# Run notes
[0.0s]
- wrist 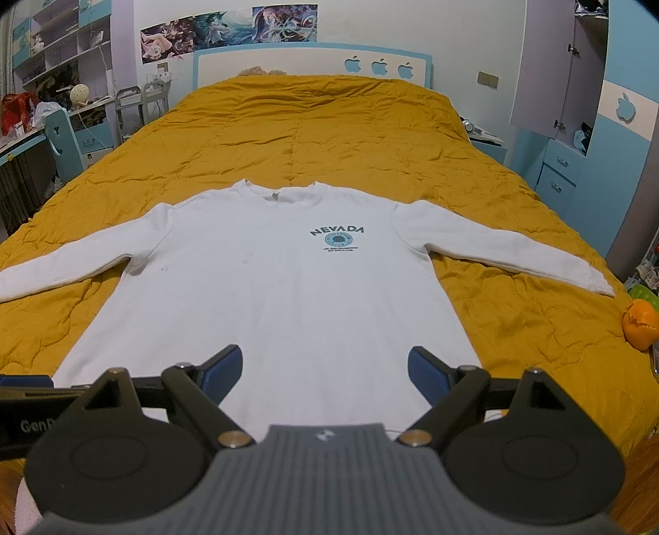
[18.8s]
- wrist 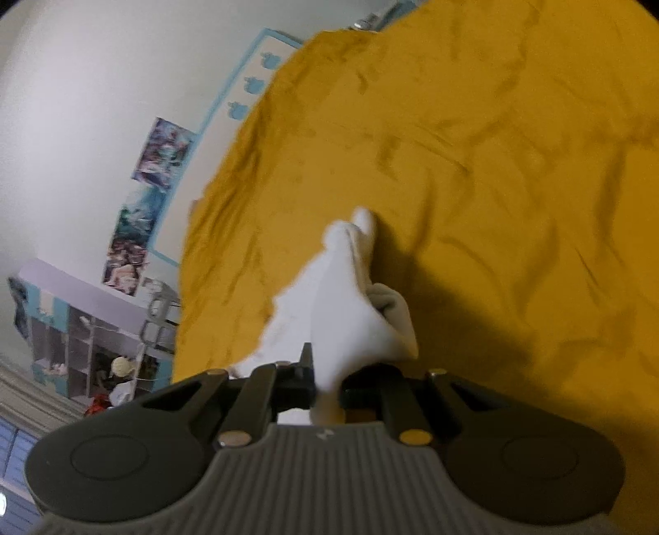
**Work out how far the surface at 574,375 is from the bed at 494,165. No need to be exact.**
~166mm

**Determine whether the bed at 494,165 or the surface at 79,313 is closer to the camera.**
the bed at 494,165

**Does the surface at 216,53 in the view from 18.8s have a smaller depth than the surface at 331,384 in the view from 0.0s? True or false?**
false

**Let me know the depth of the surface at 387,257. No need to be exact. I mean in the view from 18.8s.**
~283mm

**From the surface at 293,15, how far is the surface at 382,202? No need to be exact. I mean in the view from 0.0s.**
~1783mm

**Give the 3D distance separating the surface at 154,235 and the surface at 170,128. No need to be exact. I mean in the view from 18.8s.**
~735mm

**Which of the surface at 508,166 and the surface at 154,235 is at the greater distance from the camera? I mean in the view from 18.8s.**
the surface at 154,235

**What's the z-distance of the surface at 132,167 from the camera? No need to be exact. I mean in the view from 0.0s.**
~839mm

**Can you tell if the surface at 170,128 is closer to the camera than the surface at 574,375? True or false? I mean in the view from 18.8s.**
false

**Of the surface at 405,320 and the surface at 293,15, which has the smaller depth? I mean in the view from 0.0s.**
the surface at 405,320

